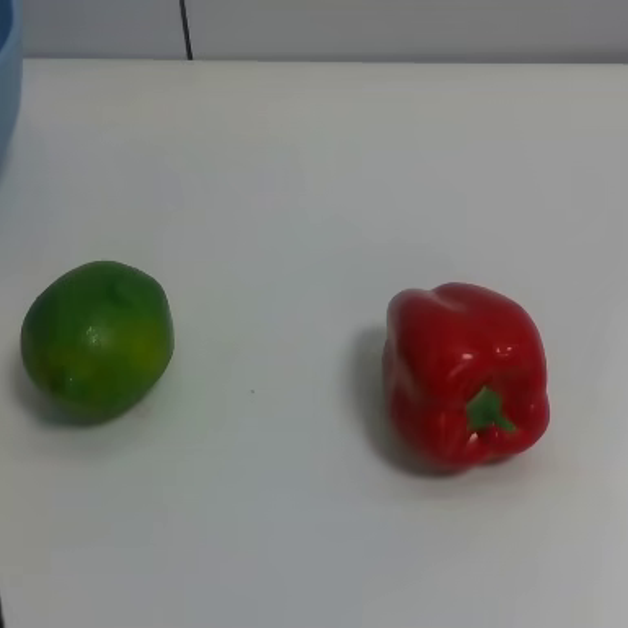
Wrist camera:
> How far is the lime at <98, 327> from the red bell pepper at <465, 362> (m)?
It's about 0.165m.
